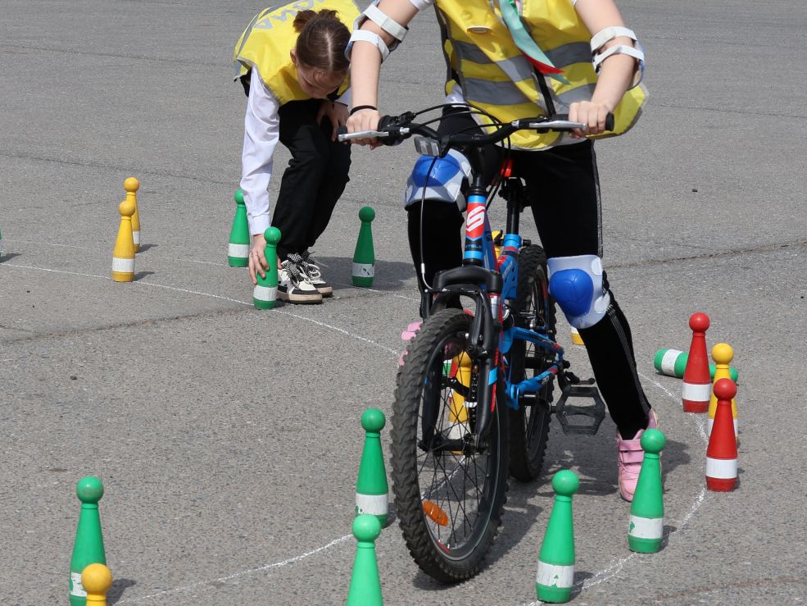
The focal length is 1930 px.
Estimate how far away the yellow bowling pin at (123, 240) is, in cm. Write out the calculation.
Edge pixels: (127, 199), (122, 282)
Real size: about 32.1 cm
Apparent size = sqrt((127 - 122)^2 + (282 - 199)^2) = 83 px
Depth = focal length * real size / apparent size = 1930 * 32.1 / 83 = 746.4 cm
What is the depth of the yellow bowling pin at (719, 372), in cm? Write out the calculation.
Edge pixels: (716, 343), (715, 418)
Real size: about 21.4 cm
Apparent size = sqrt((716 - 715)^2 + (418 - 343)^2) = 75 px
Depth = focal length * real size / apparent size = 1930 * 21.4 / 75 = 550.7 cm
